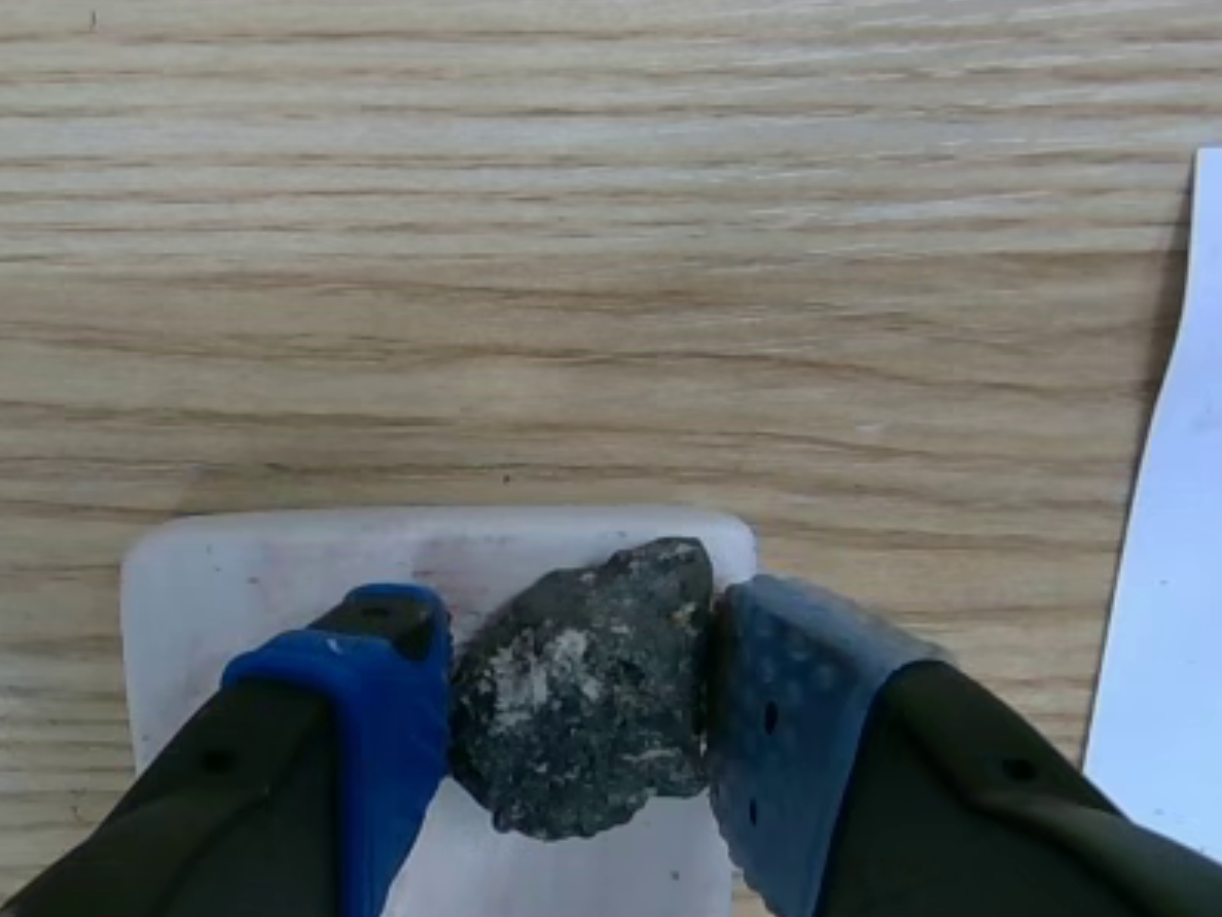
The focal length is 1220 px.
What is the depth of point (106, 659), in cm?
13.6
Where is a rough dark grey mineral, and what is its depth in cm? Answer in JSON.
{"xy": [578, 690], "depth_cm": 13.1}
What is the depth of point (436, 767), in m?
0.13
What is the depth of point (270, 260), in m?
0.12
